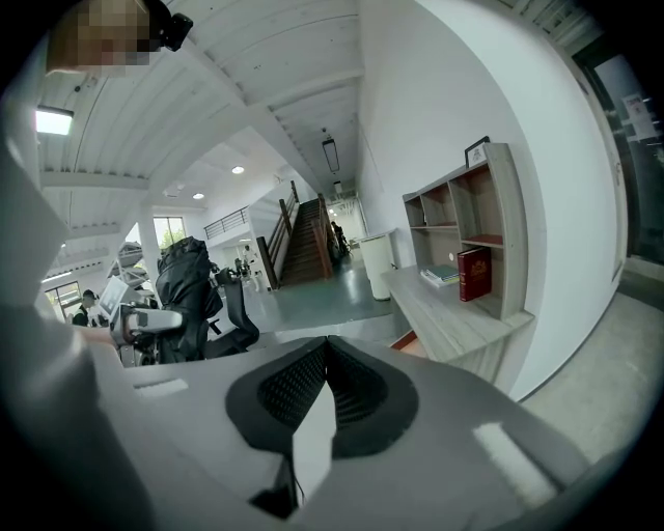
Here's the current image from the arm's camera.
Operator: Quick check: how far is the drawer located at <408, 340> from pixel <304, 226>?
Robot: Looks like 15.8 feet.
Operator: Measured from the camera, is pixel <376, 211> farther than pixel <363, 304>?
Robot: yep
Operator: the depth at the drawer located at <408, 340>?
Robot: Maybe 2.3 feet.
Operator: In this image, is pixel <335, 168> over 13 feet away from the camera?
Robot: nope
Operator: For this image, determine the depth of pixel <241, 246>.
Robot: I'd estimate 19.9 feet.
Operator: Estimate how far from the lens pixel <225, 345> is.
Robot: Roughly 3.9 feet.
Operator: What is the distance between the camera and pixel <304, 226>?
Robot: Roughly 16.6 feet from the viewpoint.
